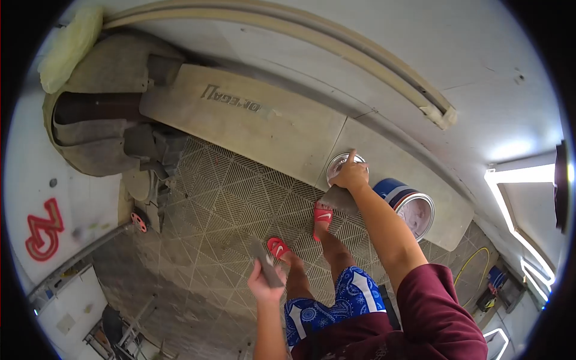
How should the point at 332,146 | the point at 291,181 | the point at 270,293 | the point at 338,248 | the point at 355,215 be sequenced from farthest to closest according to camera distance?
1. the point at 291,181
2. the point at 338,248
3. the point at 332,146
4. the point at 355,215
5. the point at 270,293

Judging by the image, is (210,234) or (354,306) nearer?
(354,306)

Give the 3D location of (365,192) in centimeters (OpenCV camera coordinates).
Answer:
(17.7, 1.2, 39.2)

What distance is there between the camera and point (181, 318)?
1.795 metres

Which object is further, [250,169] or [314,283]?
[314,283]

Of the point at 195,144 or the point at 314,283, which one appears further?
the point at 314,283

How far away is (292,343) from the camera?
0.449m

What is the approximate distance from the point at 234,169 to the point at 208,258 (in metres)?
0.779

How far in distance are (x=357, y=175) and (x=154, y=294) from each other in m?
2.858

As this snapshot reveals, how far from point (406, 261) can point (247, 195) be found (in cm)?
100.1

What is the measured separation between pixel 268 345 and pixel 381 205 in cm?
42.4

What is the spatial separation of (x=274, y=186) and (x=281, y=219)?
0.696 feet

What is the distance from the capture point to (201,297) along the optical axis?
59.81 inches

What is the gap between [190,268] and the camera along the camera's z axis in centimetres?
140.7

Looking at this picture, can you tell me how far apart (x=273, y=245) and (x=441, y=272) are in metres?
1.044

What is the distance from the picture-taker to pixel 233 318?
1.535 metres

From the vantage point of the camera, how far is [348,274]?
550 millimetres

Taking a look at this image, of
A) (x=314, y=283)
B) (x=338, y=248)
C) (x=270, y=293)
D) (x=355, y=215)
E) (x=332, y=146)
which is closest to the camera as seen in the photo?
(x=270, y=293)

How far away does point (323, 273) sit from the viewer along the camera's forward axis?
1210 millimetres

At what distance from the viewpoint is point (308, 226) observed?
3.729 ft

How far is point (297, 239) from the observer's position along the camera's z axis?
1.173 meters

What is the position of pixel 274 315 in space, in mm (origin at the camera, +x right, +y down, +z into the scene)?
(-33, 320, 379)

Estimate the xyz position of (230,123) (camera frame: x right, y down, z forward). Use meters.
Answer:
(-0.200, -0.224, 0.599)
